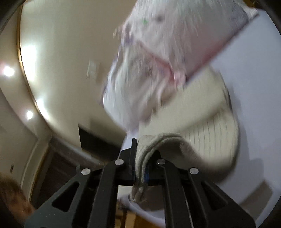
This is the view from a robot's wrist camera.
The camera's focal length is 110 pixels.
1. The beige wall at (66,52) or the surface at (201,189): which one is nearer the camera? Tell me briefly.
The surface at (201,189) is the nearer one.
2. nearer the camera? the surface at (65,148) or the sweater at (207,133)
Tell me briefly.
That's the sweater at (207,133).
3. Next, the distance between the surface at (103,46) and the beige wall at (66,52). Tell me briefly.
I get 35.3 centimeters.
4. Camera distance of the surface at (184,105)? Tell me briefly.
Somewhere near 32.4 centimeters.
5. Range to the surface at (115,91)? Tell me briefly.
That's 54.8 centimeters.
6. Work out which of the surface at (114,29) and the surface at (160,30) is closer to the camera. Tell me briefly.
It looks like the surface at (160,30) is nearer.
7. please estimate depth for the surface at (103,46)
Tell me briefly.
Approximately 50.0 centimeters.
